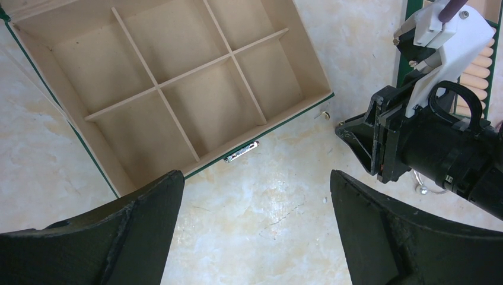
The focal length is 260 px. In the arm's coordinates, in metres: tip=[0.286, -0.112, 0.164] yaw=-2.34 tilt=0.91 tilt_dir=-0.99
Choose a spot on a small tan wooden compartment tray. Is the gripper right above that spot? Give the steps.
Small tan wooden compartment tray: pixel (189, 59)
Spot straight below the gripper: (228, 163)
Offset right in the picture ≈ -0.036 m
Offset up in the picture ≈ 0.110 m
Picture right, in the arm's axes = (cos(yaw), sin(yaw)) = (cos(-2.34), sin(-2.34)) = (-0.696, -0.718)
Picture up, in the arm's axes = (-sin(yaw), cos(yaw)) = (0.718, -0.696)
Move = offset right × picture right + offset up × picture up = -0.036 × (-0.696, -0.718) + 0.110 × (0.718, -0.696) = (0.104, -0.051) m
New position = tip + move = (0.286, -0.112) + (0.104, -0.051) = (0.390, -0.163) m
Length of the move = √(0.104² + (-0.051)²) = 0.116 m
Lined up (within 0.02 m)? 0.116 ≥ 0.02, so no
